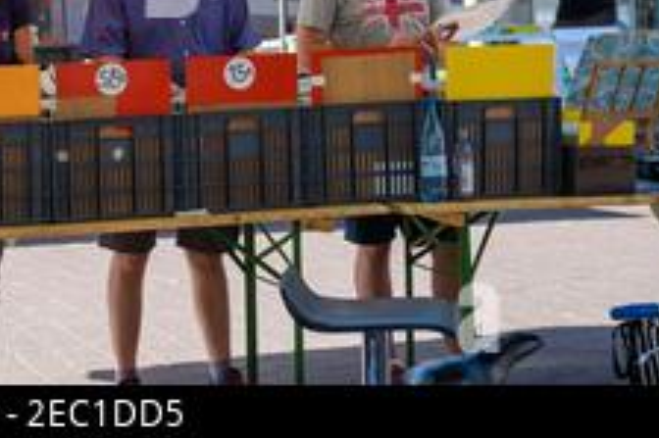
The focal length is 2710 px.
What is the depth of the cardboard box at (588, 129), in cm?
904.7
